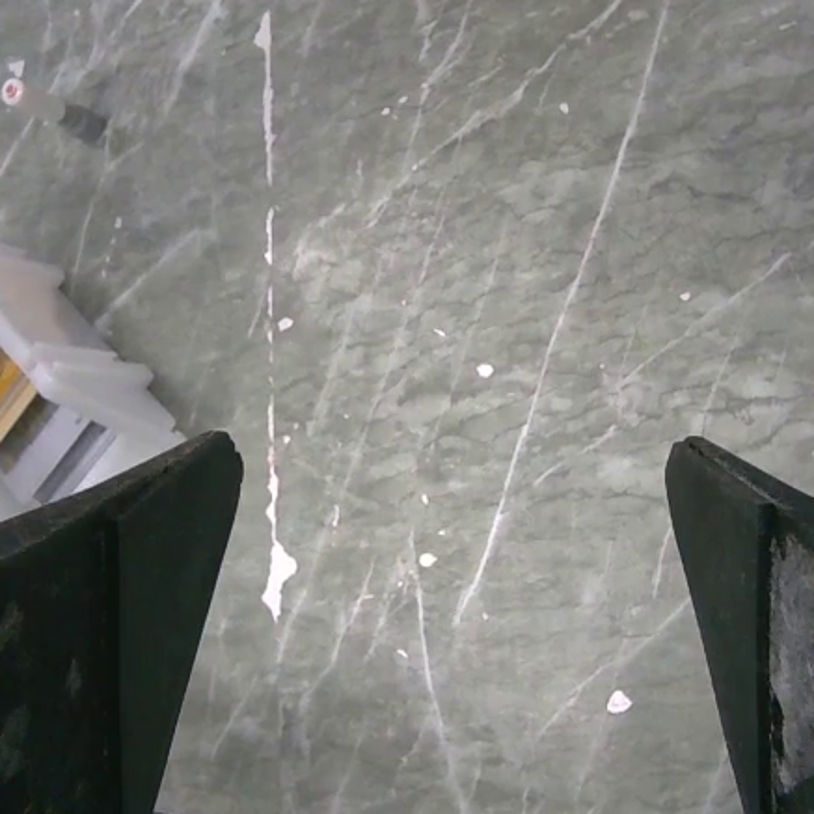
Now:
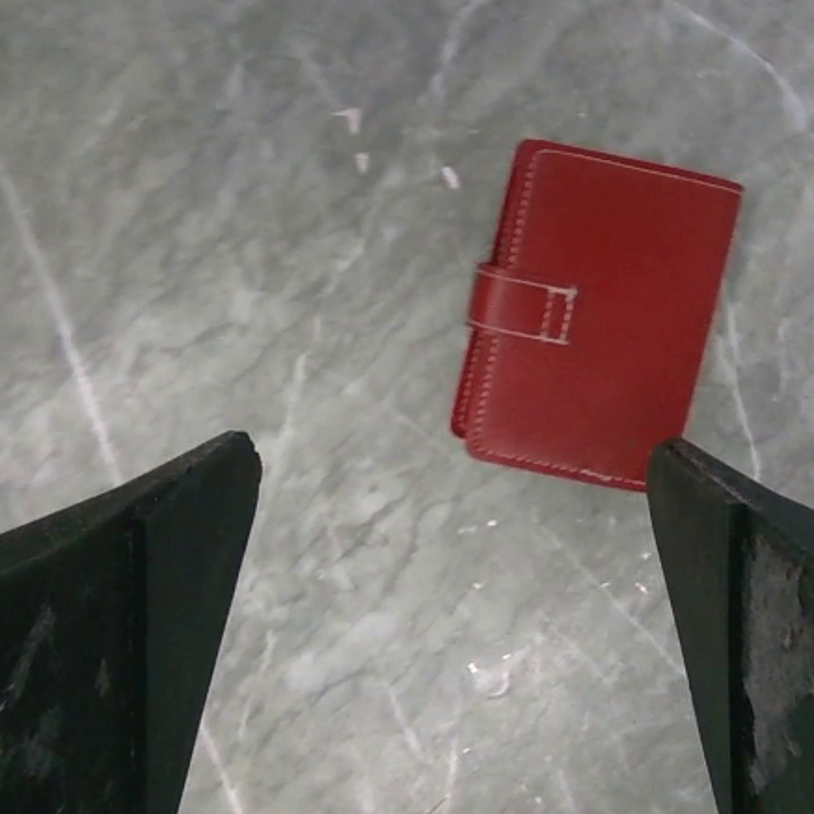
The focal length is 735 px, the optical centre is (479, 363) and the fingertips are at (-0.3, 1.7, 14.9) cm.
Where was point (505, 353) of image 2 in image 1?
out of view
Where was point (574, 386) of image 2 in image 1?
out of view
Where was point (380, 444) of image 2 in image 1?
[799, 352]
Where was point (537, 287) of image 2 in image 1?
out of view
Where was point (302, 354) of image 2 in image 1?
[788, 253]
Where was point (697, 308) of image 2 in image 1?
out of view
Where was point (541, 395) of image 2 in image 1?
out of view
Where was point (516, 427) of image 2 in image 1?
out of view
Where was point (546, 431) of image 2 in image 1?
out of view
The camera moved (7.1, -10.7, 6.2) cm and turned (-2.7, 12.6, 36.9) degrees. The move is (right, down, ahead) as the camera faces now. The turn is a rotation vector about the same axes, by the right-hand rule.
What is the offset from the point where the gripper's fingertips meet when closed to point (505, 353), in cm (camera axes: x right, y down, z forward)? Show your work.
In image 1: out of view, so can't triangulate
Depth ≈ 23.7 cm
Right of the camera = (x - centre x) · depth / focal length = (505 - 479) · 23.7 / 735 = 0.8 cm
Down from the camera = (y - centre y) · depth / focal length = (353 - 363) · 23.7 / 735 = -0.3 cm
Offset = (right, down, depth) - fingertips = (0.8, -0.3, 23.7) - (-0.3, 1.7, 14.9) = (1.1, -2.0, 8.8) cm
If I closed now, would that point be between the fingertips? no
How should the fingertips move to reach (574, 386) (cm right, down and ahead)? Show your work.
In image 1: out of view, so can't triangulate
Depth ≈ 23.8 cm
Right of the camera = (x - centre x) · depth / focal length = (574 - 479) · 23.8 / 735 = 3.1 cm
Down from the camera = (y - centre y) · depth / focal length = (386 - 363) · 23.8 / 735 = 0.7 cm
Offset = (right, down, depth) - fingertips = (3.1, 0.7, 23.8) - (-0.3, 1.7, 14.9) = (3.4, -1.0, 8.9) cm
If I closed now, would that point be between the fingertips? no
